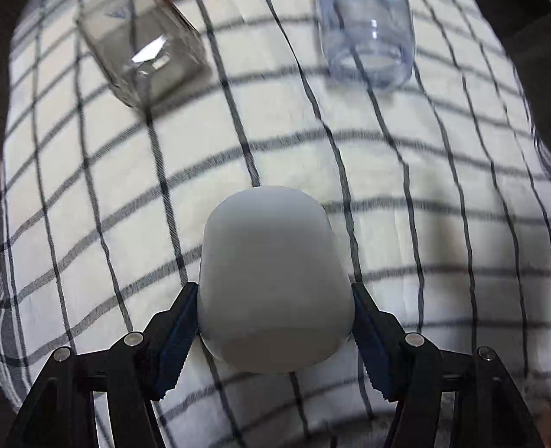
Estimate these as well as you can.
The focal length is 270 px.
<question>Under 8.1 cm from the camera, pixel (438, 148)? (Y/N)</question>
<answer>N</answer>
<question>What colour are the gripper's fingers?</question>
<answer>Black</answer>
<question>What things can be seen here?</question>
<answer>Gripper fingers, rounded pale object, checked cloth, two clear containers</answer>
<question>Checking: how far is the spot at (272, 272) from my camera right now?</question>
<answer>Roughly 9.4 cm.</answer>
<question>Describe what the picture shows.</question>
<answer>A two-fingered gripper is around a smooth, rounded pale object above a cloth with a grid of dark lines, with two see-through containers near the top.</answer>
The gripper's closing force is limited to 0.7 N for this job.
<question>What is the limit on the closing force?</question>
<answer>0.7 N</answer>
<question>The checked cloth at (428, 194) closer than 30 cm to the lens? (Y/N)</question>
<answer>Y</answer>
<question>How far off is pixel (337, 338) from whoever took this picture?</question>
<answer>9.2 cm.</answer>
